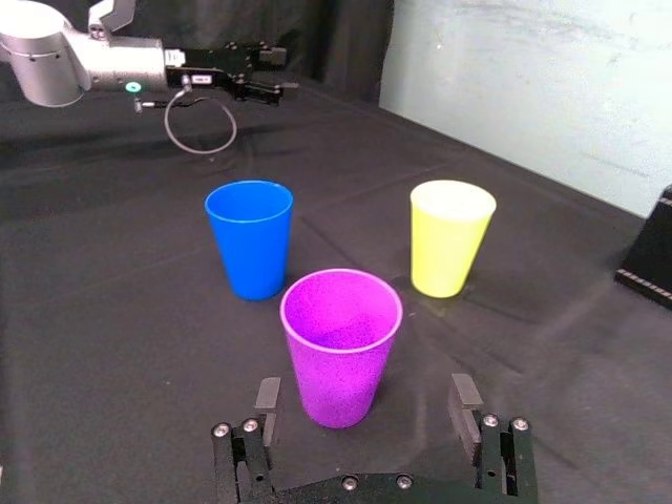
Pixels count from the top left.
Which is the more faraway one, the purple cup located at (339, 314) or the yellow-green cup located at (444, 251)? the yellow-green cup
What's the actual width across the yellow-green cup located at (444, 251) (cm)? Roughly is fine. 5 cm
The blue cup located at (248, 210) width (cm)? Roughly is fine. 5 cm
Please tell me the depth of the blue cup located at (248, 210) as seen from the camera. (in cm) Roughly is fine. 34 cm
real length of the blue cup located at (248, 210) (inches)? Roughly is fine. 4 in
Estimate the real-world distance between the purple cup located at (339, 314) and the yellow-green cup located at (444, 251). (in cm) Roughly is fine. 11 cm
